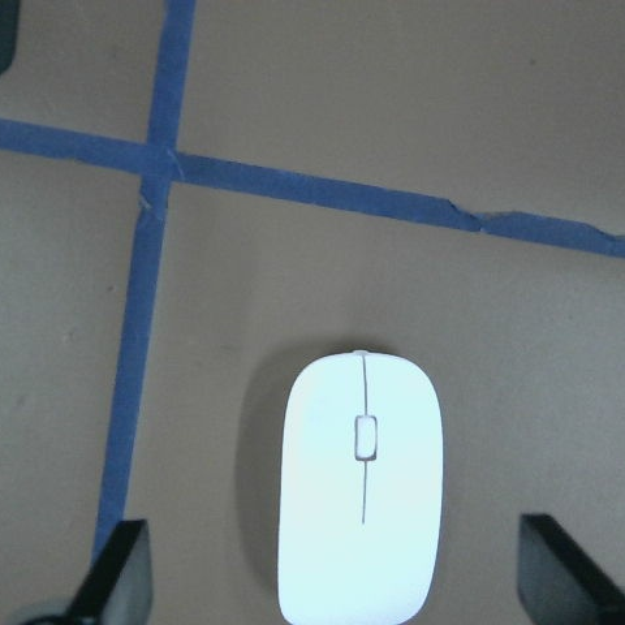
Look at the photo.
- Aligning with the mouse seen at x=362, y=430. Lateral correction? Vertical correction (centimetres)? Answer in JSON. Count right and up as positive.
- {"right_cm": 1.5, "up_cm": 1.1}
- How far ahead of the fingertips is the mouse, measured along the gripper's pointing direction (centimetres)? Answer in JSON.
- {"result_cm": 5.1}
